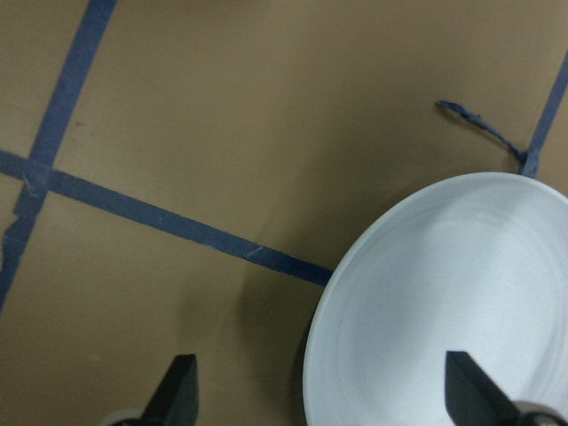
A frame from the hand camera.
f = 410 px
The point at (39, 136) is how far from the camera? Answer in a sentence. In camera coordinates, the point at (39, 136) has a depth of 19.1 cm.
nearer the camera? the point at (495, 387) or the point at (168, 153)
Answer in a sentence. Of the point at (495, 387) and the point at (168, 153), the shallower in depth is the point at (495, 387).
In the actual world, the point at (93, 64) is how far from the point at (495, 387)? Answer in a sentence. The straight-line distance between the point at (93, 64) and the point at (495, 387) is 20.8 cm.
